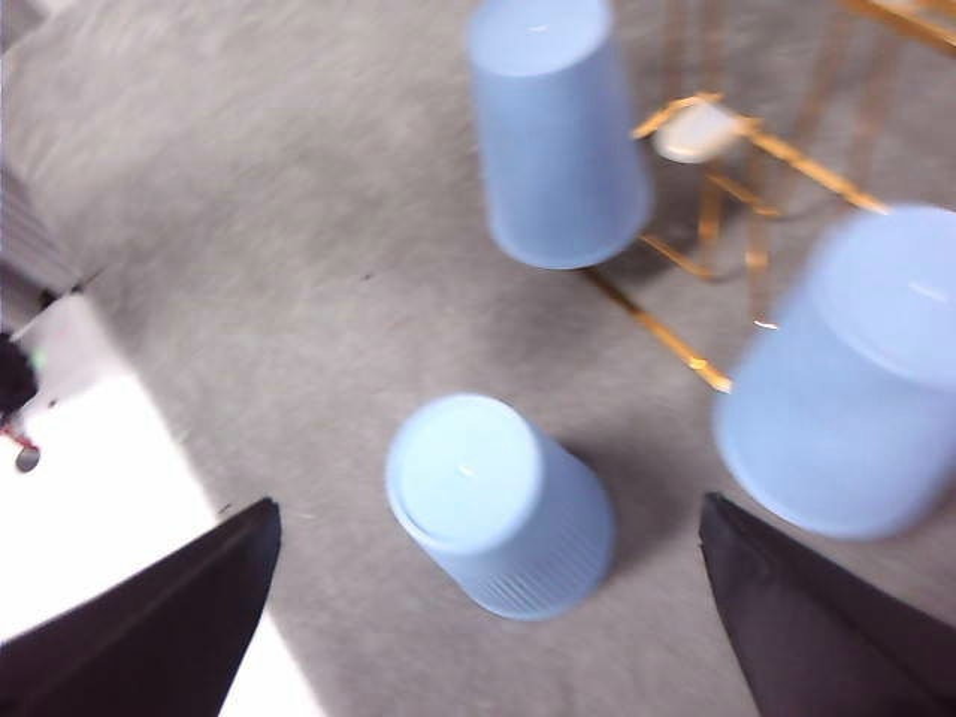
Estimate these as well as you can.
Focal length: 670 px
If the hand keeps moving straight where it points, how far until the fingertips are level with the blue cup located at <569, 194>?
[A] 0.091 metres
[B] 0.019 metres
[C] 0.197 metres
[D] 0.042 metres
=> [C] 0.197 metres
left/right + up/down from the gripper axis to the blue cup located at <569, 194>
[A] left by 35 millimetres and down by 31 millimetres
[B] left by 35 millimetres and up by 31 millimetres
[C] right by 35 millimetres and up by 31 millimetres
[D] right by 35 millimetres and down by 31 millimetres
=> [C] right by 35 millimetres and up by 31 millimetres
